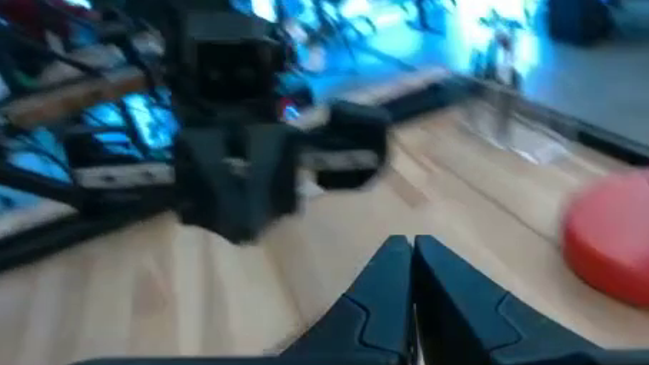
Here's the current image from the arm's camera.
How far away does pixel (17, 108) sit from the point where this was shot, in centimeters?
Pixel (17, 108) sits about 146.6 centimeters away.

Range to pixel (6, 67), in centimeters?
It's about 165.9 centimeters away.

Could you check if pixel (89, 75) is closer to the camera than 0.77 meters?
Nope

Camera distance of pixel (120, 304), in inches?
It's 18.2 inches away.

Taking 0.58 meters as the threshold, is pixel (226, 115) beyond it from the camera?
Nope

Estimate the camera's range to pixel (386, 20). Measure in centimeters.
Around 424.3 centimeters.

